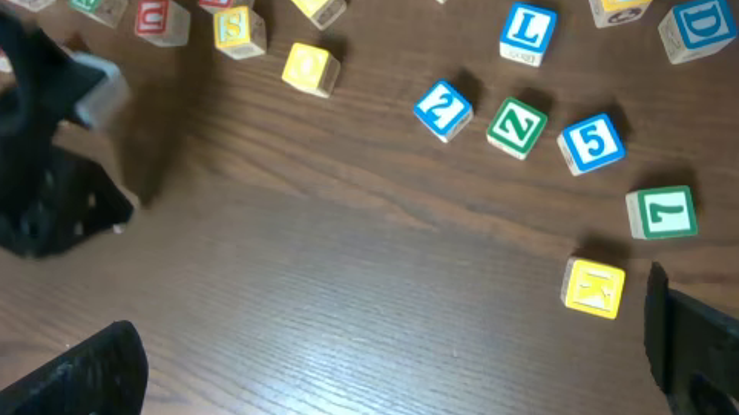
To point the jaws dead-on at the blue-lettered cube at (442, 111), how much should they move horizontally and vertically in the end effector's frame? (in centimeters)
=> The gripper should go 4.2 centimeters right and 3.6 centimeters down.
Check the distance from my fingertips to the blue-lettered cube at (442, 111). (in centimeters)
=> It measures 25.7 centimeters.
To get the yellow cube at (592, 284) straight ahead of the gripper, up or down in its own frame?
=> In the gripper frame, the vertical direction toward the yellow cube at (592, 284) is down.
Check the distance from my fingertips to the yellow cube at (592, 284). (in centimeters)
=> It measures 25.0 centimeters.
